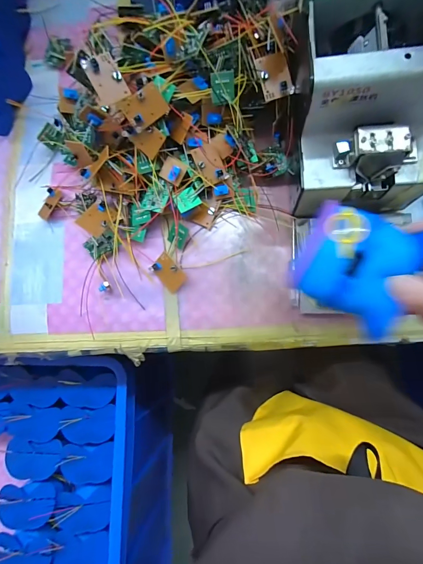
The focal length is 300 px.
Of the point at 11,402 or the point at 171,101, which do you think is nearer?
the point at 171,101

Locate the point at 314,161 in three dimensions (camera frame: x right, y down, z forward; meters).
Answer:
(0.101, -0.117, 0.292)

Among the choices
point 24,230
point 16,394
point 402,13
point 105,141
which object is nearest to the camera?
point 402,13

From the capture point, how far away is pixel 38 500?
0.489 m

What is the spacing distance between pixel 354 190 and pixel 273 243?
0.103 meters

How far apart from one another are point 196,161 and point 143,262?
0.133 meters

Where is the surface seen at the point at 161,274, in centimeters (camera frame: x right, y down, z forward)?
(-6.1, -0.9, 36.0)

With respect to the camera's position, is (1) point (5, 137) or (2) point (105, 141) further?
(1) point (5, 137)

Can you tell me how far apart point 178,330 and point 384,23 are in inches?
13.71

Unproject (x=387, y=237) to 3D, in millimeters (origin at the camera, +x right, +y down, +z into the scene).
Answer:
(131, -33, 222)

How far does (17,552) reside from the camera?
0.461m

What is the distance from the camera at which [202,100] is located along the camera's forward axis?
1.067 feet

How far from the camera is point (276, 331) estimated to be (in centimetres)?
35.1

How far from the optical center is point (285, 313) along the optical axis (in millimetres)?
351

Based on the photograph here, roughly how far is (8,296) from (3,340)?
5.8 cm

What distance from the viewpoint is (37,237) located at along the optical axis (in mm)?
395

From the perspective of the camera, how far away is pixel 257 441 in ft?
1.227

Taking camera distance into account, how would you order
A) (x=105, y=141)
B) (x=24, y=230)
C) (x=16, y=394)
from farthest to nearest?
(x=16, y=394)
(x=24, y=230)
(x=105, y=141)

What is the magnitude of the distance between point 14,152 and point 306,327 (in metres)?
0.452

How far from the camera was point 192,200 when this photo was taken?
34.8 cm

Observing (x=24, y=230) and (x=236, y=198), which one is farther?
(x=24, y=230)

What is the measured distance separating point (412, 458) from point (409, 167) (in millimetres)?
322

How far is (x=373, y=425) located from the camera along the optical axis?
0.378 metres
